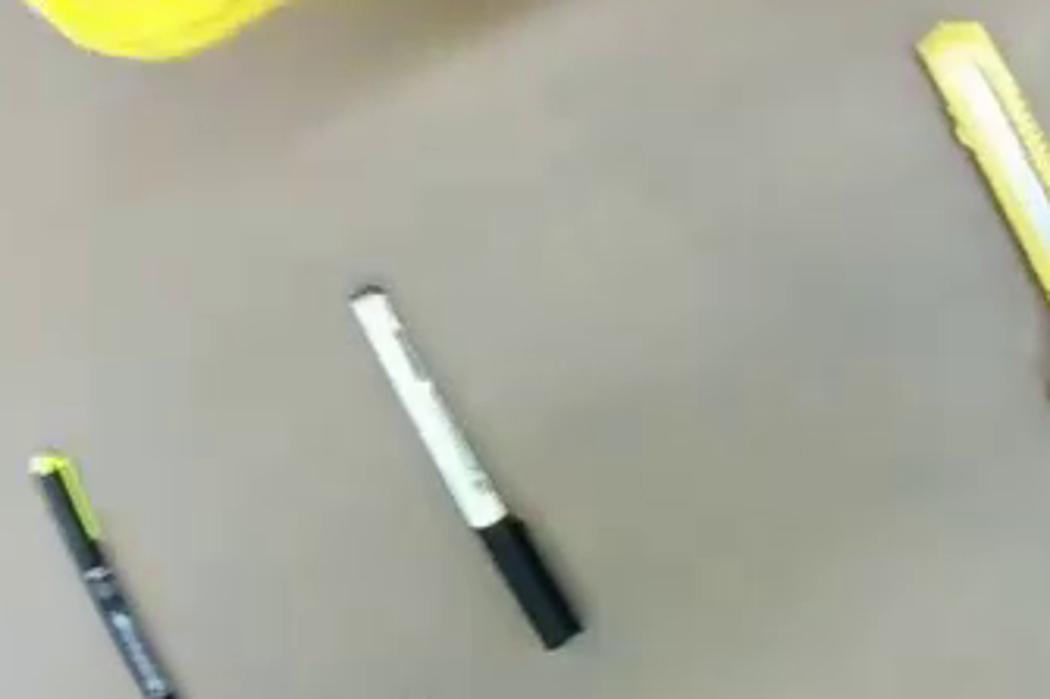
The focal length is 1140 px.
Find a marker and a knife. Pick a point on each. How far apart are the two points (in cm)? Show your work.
Marker: pixel (462, 468), depth: about 37.0 cm
Knife: pixel (1042, 227), depth: about 35.8 cm
Gap across the image: about 20.6 cm
Depth gap = 37.0 - 35.8 = 1.2 cm
Total distance = sqrt(gap across the image^2 + depth gap^2) = sqrt(20.6^2 + 1.2^2) = 20.6 cm
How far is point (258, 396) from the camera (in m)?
0.372
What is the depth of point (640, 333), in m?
0.368
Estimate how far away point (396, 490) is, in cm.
37.8
